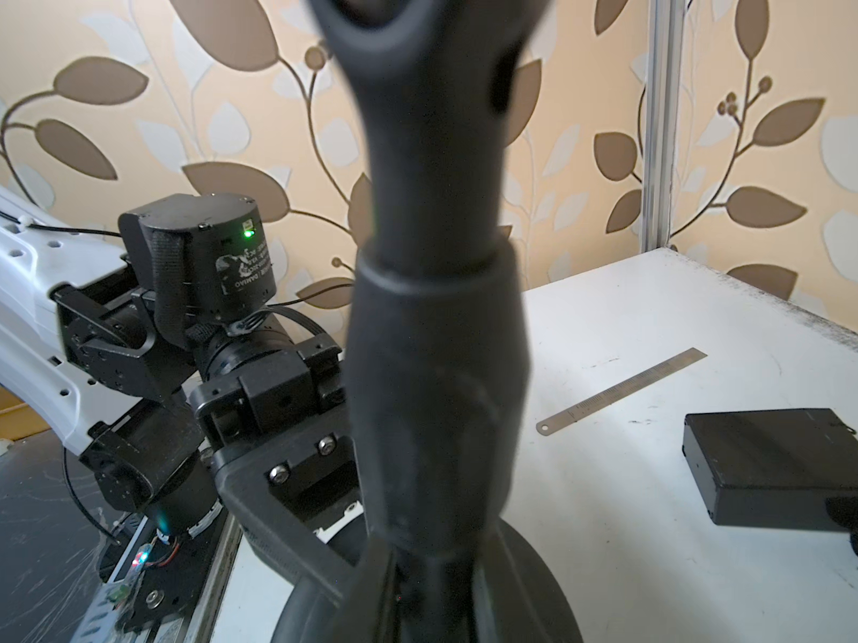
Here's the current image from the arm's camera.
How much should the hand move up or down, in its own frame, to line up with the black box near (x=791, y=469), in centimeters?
down: 12 cm

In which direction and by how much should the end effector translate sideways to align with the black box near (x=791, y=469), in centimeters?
right: 26 cm

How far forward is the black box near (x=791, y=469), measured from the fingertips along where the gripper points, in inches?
5 in

